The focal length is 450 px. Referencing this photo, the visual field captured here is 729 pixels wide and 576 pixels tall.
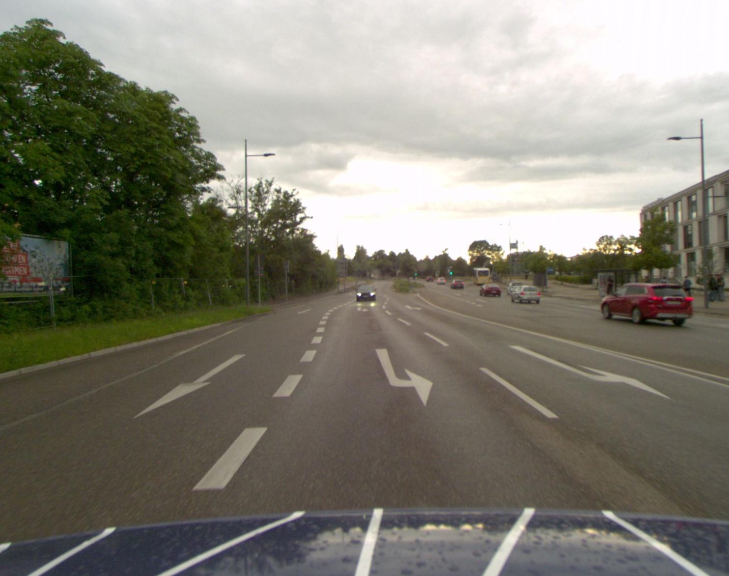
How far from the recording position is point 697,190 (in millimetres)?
59267

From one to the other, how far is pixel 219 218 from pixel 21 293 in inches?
790

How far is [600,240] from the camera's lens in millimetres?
57365

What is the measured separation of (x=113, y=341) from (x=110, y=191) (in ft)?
39.7

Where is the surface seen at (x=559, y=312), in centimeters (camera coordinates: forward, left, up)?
(2386, -1062, -135)

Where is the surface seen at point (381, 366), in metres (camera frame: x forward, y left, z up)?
(8.98, -0.37, -1.57)

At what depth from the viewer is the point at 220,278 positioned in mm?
31028

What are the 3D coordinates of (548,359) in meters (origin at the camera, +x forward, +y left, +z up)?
(9.39, -3.94, -1.51)

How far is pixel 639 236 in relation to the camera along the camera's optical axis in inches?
1249

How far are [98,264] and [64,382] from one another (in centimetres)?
1125

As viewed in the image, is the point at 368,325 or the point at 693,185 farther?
the point at 693,185

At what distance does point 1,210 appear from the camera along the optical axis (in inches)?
662

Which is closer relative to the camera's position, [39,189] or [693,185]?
[39,189]

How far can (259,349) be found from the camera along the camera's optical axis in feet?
40.0

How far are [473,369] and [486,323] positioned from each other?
30.7ft

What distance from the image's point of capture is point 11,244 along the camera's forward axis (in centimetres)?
1616

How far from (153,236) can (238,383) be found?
1821 centimetres

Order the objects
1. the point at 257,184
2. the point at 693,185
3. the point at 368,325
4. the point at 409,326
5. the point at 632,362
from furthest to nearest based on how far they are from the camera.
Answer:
the point at 693,185
the point at 257,184
the point at 368,325
the point at 409,326
the point at 632,362

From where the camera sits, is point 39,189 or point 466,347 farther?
point 39,189

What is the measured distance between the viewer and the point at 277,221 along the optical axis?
43.6 meters

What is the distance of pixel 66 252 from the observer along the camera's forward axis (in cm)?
1879

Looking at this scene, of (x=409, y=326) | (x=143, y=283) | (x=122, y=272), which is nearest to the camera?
(x=409, y=326)

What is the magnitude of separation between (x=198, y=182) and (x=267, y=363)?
20626 mm
